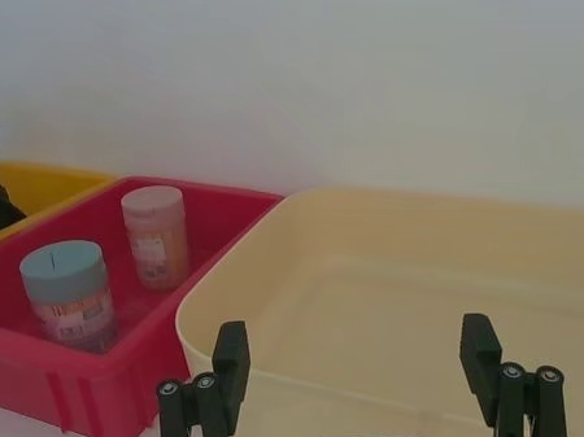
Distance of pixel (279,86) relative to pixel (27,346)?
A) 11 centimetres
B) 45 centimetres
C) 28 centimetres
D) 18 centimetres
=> C)
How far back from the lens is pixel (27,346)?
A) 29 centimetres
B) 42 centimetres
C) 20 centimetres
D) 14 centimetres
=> A)
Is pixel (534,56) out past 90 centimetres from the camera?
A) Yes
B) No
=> B)
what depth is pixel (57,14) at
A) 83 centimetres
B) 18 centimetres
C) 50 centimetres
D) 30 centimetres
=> C)
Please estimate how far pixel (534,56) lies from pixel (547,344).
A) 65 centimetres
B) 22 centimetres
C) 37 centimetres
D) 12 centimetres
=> B)
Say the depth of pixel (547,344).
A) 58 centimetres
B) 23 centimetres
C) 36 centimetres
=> C)
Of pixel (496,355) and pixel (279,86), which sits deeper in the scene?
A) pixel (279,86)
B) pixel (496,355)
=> A)
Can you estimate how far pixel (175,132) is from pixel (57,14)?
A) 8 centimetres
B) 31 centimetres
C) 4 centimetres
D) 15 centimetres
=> D)
